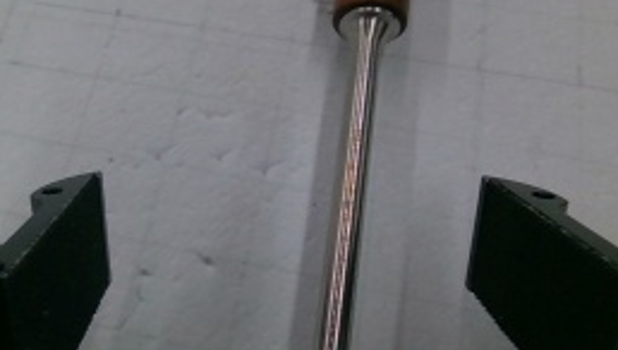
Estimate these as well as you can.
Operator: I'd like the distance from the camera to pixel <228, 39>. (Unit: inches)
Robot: Depth: 5.3 in.
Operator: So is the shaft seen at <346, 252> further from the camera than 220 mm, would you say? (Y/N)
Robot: N
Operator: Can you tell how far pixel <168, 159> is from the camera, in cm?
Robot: Roughly 12.3 cm from the viewpoint.
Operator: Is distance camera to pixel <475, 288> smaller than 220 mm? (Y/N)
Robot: Y
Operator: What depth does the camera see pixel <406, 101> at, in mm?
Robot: 132 mm or so.
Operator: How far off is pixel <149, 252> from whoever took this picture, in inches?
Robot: The camera is 4.5 in from pixel <149, 252>.
